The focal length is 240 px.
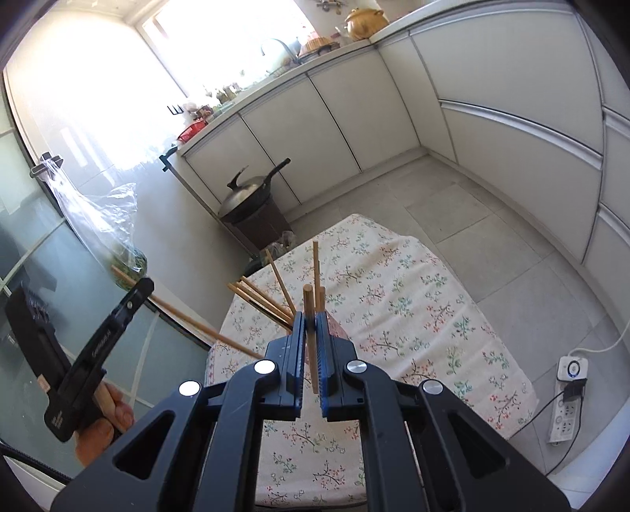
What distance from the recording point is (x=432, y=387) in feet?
0.20

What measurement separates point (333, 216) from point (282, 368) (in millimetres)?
1269

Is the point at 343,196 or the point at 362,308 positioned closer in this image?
the point at 362,308

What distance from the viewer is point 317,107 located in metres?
1.06

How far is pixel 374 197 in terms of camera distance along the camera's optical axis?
4.031 feet

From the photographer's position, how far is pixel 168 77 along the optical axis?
1.25 meters

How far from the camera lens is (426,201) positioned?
0.99m

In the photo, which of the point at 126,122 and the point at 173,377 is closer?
the point at 173,377

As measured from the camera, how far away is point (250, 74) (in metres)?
1.34

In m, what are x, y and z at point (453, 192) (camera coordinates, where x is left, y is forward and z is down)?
(-0.648, 0.936, -0.311)

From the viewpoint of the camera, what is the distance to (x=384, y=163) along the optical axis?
1284mm

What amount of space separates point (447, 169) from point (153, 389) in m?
1.47

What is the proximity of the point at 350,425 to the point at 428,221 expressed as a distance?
0.83 metres

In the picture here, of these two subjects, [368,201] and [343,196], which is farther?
[343,196]

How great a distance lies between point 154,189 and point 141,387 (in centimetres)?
80.4

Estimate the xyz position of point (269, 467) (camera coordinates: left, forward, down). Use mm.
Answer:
(74, 307, 365)

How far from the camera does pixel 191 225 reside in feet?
3.34

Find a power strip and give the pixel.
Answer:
(563,423)
